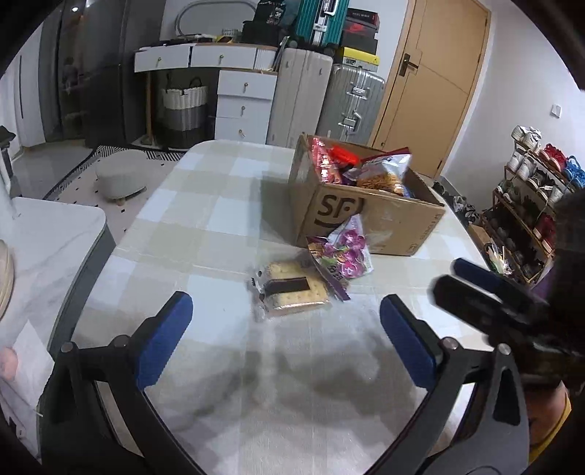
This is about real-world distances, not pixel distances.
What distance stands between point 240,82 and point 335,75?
0.568 meters

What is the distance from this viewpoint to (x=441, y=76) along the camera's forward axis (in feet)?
4.373

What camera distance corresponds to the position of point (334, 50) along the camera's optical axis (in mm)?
1034

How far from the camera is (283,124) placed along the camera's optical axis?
4.310ft

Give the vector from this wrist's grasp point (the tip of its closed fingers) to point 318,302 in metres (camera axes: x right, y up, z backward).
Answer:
(0.036, -0.044, -0.105)

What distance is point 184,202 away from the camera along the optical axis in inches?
13.32

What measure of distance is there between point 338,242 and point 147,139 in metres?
1.803

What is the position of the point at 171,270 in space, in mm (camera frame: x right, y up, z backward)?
(-137, -48, -244)

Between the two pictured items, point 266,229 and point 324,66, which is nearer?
point 266,229

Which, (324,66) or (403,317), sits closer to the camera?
(403,317)

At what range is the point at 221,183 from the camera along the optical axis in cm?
39.3

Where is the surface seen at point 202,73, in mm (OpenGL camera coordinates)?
(-606, 1137, -1259)

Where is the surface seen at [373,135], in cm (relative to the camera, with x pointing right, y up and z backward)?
(80.6, 87.4, -182.8)

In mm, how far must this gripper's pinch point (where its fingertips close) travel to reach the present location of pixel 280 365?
111

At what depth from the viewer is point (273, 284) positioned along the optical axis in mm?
237

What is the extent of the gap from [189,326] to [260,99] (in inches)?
53.36

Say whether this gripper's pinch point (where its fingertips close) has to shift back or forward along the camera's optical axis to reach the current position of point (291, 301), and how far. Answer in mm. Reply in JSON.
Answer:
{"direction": "forward", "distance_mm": 98}

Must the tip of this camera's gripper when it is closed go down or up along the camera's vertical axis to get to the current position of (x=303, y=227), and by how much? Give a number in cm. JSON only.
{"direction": "up", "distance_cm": 3.9}

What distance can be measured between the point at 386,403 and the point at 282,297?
0.167m

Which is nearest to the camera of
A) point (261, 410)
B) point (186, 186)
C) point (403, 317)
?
point (403, 317)

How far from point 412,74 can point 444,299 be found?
7.095ft

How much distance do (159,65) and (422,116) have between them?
220.5 centimetres

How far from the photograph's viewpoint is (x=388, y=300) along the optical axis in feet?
0.325

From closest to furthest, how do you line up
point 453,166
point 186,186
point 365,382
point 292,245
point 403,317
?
1. point 403,317
2. point 365,382
3. point 292,245
4. point 186,186
5. point 453,166

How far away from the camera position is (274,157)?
50.3 cm

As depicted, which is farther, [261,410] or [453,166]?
[453,166]

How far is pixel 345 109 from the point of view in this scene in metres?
1.203
